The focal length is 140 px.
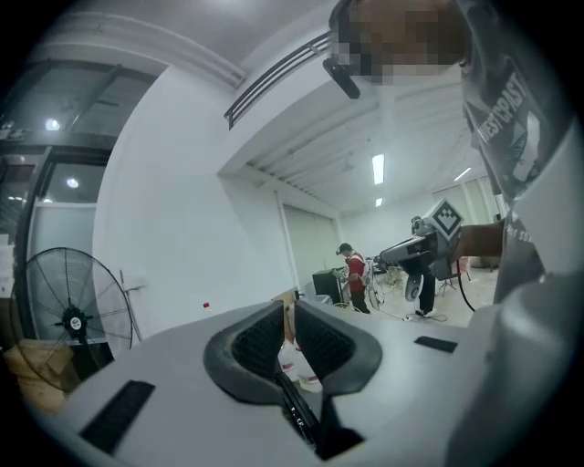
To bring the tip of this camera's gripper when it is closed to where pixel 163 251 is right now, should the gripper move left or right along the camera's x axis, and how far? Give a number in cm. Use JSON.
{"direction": "left", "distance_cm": 107.9}

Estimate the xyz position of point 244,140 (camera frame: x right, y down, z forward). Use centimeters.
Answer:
(-48.9, -97.5, 123.3)

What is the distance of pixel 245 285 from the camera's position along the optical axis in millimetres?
1489

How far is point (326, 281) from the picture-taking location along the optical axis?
2516mm

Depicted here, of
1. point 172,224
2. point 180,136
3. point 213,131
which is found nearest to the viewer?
point 172,224

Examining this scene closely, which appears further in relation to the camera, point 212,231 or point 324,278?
point 324,278

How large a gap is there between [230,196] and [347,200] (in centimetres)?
373.1

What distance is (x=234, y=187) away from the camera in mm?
1730

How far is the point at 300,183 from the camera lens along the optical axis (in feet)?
9.388

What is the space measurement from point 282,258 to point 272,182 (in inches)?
52.56

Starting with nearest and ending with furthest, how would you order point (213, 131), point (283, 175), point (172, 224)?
point (172, 224), point (213, 131), point (283, 175)

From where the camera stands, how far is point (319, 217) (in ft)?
14.820

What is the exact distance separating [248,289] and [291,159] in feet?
6.440

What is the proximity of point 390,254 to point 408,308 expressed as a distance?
3.106 metres

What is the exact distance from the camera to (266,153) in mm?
1784

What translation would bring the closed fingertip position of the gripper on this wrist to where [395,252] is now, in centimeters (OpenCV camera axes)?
(21.1, -1.3, 13.7)

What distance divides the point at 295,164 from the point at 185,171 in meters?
1.616

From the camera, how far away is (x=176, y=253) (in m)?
0.997

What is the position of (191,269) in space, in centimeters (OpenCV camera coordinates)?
(-90.6, 33.0, 106.8)

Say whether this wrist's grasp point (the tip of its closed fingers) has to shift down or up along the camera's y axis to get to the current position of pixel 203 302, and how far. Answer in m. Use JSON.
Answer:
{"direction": "down", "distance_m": 0.586}

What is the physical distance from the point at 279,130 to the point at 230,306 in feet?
6.078

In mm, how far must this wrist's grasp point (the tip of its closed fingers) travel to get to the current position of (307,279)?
2956

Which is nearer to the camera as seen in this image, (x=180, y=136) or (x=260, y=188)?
(x=180, y=136)

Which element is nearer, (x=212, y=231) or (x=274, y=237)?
(x=212, y=231)

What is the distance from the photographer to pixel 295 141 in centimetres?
165.7

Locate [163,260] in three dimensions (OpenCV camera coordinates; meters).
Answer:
(-1.059, 0.227, 0.893)

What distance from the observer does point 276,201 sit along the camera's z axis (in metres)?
2.430
